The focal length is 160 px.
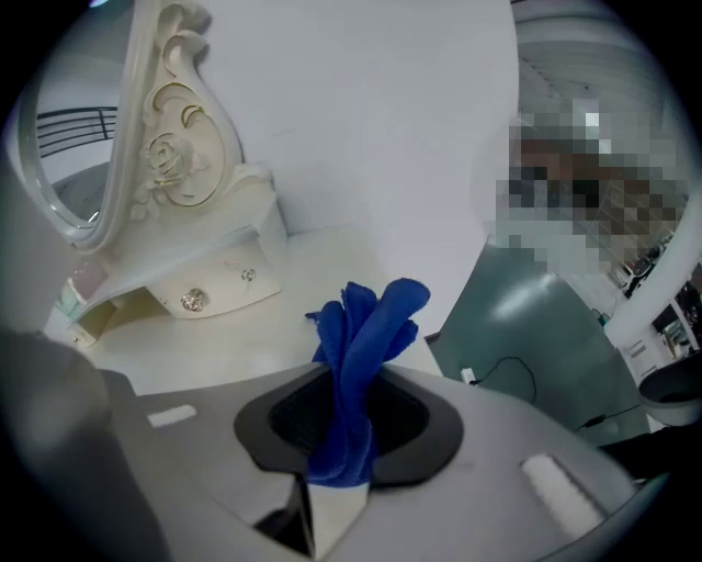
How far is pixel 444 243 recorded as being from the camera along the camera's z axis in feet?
1.202

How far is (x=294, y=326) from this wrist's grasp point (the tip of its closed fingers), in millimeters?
78

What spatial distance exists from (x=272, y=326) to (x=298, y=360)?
50mm

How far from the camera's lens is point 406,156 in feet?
0.743

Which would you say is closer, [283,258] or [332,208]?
[283,258]

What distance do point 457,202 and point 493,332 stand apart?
942 mm

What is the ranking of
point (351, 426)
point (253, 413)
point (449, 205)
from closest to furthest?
point (253, 413) < point (351, 426) < point (449, 205)

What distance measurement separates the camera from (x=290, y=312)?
0.584ft

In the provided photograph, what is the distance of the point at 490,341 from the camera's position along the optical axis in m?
0.758

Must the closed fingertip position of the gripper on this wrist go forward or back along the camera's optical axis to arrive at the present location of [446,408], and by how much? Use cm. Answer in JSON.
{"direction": "back", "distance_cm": 5.7}

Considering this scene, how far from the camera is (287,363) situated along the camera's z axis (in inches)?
5.45

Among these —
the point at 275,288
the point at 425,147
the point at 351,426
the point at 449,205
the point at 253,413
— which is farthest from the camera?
the point at 449,205

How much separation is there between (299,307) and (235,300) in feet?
0.243

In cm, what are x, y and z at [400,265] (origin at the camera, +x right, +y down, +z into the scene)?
(12.4, -3.5, 38.6)

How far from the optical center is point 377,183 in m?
0.255

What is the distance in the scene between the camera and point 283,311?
17.9 cm

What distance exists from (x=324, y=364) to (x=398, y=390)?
47 millimetres

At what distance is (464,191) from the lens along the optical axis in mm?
277

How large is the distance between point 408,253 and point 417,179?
0.532 feet

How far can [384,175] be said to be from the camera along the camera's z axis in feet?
0.804

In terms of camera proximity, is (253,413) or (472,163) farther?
(472,163)

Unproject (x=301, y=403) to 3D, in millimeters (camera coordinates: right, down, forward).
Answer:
(-23, 58, 65)

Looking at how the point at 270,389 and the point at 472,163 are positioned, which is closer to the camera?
the point at 270,389

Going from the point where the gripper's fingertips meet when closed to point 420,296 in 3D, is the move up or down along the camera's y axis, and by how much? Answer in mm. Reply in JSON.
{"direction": "up", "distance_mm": 42}

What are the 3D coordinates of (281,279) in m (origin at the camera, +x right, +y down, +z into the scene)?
(-0.085, 0.000, 0.197)

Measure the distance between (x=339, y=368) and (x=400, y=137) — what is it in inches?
12.19

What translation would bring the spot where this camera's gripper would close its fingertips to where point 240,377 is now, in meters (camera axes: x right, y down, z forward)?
(-0.097, 0.041, 0.021)
